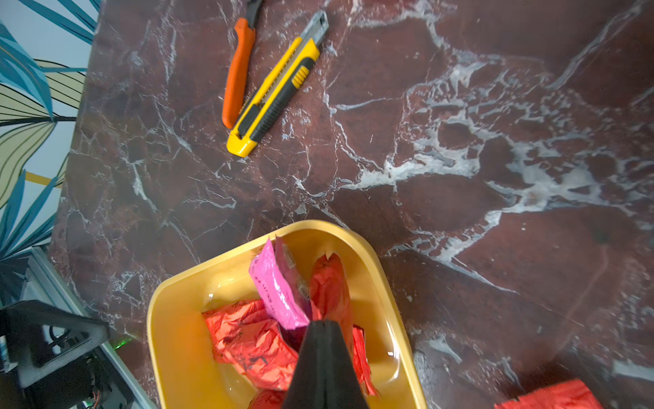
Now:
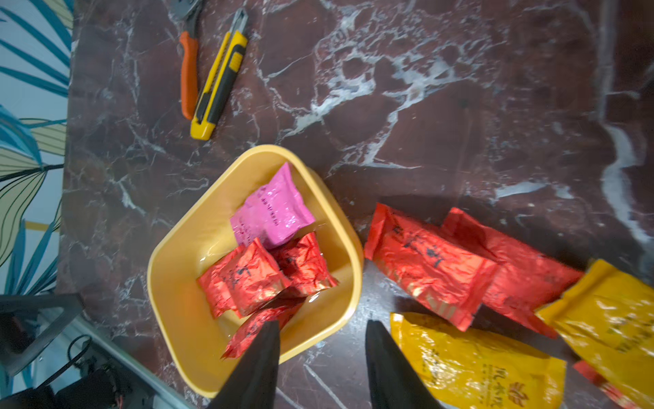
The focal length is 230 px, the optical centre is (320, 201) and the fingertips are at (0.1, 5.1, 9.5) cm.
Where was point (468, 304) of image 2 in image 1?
out of view
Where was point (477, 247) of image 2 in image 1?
out of view
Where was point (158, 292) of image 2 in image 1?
[157, 328]
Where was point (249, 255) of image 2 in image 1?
[269, 340]
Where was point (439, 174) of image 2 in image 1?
[538, 311]
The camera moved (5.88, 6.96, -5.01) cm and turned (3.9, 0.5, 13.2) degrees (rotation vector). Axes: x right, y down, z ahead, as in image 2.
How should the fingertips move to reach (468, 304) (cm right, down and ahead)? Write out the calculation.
Match in image 1: out of view, so can't triangulate
Depth ~ 16.6 cm
Right of the camera ~ 10.7 cm
Down from the camera ~ 7.0 cm
Offset = (right, down, depth) - fingertips = (10.7, 7.0, 16.6) - (0.1, 5.1, 9.5) = (10.6, 1.9, 7.1) cm
Between the fingers? no
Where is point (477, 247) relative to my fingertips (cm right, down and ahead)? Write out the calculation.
Match in image 1: out of view, so can't triangulate
Depth ~ 18.1 cm
Right of the camera ~ 12.4 cm
Down from the camera ~ 3.4 cm
Offset = (right, down, depth) - fingertips = (12.4, 3.4, 18.1) - (0.1, 5.1, 9.5) = (12.3, -1.7, 8.6) cm
Between the fingers? no
